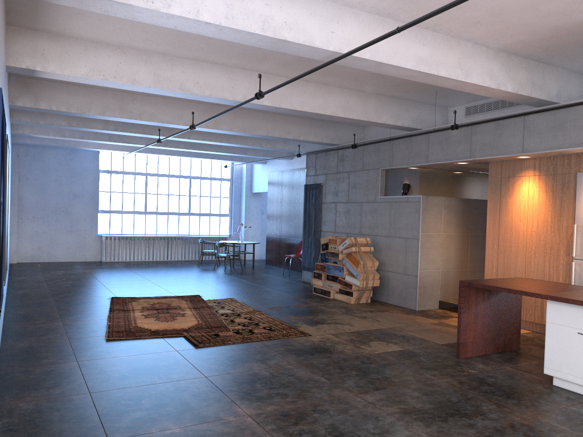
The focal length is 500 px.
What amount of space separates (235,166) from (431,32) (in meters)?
13.4

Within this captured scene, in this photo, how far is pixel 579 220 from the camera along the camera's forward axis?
717cm

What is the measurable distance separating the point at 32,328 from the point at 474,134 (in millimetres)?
7314

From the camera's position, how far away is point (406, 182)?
32.3 feet

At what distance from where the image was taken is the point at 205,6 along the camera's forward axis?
184 inches

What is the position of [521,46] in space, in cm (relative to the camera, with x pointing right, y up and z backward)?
(269, 236, -649)

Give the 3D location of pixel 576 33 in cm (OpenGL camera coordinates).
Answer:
(314, 233, -601)

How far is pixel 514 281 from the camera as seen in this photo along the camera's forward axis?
20.4ft

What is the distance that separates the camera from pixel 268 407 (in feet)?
14.5

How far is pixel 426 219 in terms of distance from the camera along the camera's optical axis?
9.41 m

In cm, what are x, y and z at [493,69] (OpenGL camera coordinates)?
(239, 212, -666)

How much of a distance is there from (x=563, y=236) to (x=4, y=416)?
23.5 ft

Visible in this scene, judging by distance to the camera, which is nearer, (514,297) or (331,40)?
(331,40)

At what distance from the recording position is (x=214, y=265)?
16338 mm

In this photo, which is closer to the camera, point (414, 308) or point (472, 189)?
point (414, 308)

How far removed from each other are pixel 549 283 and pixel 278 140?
8740 mm

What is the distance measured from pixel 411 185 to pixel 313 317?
328cm

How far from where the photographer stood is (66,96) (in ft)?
30.3

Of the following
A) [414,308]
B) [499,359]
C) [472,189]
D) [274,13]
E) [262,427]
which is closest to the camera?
[262,427]

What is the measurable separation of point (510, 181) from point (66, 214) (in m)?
13.5

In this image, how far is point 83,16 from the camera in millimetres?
5969

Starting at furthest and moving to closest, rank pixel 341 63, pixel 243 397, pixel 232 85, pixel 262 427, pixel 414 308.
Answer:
pixel 414 308
pixel 232 85
pixel 341 63
pixel 243 397
pixel 262 427

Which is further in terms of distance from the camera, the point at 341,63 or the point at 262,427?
the point at 341,63
